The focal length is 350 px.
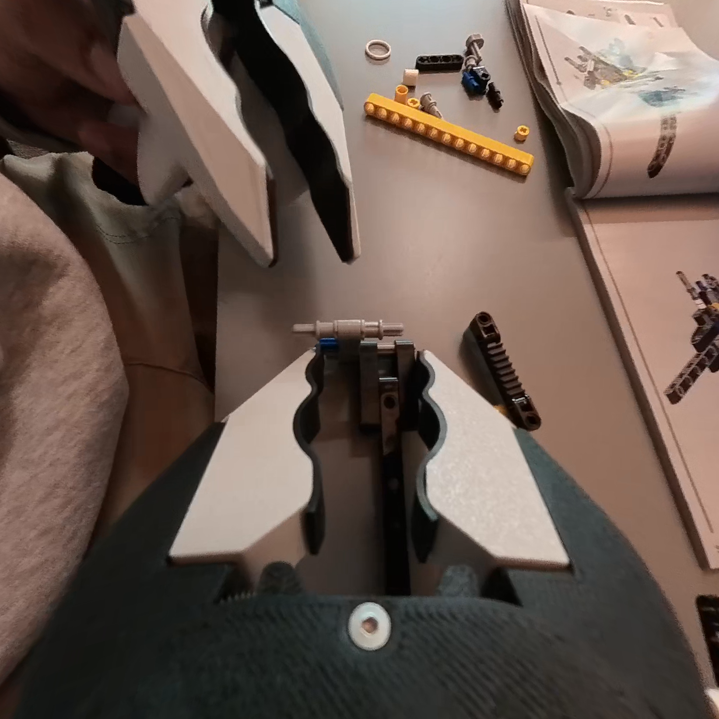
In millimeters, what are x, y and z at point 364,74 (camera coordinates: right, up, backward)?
(4, 176, -234)

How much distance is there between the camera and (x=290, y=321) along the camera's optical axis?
6.65 inches

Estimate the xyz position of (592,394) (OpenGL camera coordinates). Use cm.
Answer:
(11.1, -1.8, -16.3)

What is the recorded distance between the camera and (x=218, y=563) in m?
0.06

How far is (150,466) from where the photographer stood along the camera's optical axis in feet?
0.52

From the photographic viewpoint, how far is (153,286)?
8.13 inches

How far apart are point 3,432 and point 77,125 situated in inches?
5.39

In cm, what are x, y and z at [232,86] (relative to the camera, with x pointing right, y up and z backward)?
(-3.6, 7.7, -10.9)

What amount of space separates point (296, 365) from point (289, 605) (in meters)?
0.08

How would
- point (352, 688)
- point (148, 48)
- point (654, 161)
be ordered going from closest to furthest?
point (352, 688)
point (148, 48)
point (654, 161)

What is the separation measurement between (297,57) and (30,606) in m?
0.22

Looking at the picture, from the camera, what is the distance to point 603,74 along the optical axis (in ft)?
0.76

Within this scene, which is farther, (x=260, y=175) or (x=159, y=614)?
(x=260, y=175)

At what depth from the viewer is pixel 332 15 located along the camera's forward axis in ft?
0.83

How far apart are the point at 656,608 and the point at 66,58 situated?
0.22 m

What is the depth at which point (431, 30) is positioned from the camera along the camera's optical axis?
25.4 centimetres

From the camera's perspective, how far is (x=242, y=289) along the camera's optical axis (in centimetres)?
17.3

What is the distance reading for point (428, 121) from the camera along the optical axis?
211mm

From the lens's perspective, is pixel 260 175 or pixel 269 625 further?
pixel 260 175

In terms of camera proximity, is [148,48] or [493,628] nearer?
[493,628]

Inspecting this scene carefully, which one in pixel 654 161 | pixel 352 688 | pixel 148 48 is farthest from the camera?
pixel 654 161

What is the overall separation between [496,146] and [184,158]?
175 millimetres

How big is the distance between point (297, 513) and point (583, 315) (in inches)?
6.97
